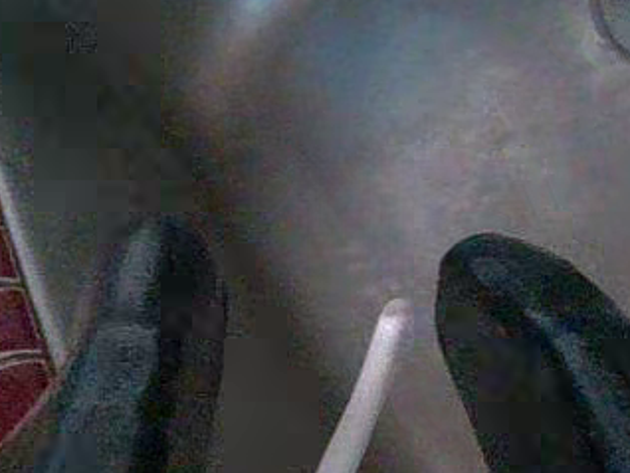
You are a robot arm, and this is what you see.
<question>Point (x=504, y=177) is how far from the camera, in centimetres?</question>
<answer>Close to 28.0 centimetres.</answer>
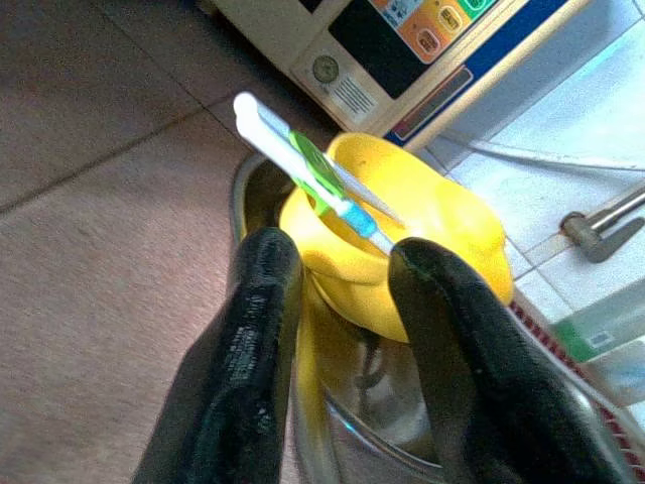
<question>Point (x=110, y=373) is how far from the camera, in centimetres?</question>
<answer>Close to 10.5 centimetres.</answer>
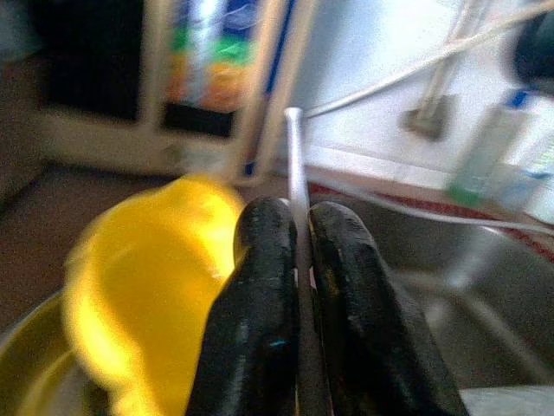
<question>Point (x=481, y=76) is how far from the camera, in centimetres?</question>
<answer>Close to 54.3 centimetres.</answer>
